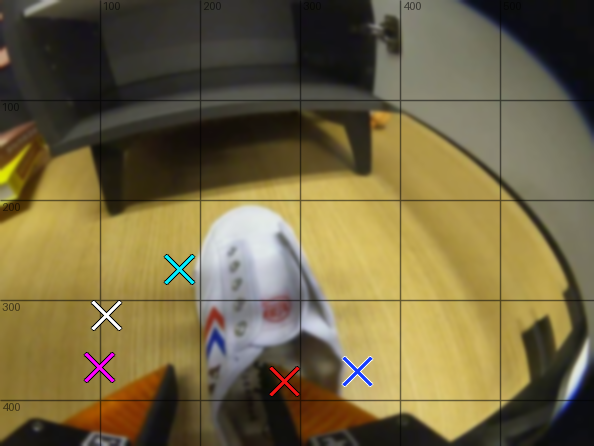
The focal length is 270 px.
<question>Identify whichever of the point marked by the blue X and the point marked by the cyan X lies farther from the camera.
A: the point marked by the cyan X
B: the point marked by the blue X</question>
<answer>A</answer>
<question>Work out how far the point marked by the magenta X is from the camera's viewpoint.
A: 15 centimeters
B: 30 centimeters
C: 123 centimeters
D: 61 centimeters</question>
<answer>A</answer>
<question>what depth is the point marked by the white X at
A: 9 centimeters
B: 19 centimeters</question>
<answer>B</answer>
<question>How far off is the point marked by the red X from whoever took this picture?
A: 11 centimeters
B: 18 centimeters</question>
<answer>A</answer>
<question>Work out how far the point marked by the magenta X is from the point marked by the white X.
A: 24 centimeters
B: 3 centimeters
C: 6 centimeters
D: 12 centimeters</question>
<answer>C</answer>
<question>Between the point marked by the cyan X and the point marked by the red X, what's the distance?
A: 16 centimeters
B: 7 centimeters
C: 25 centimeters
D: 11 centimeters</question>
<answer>A</answer>
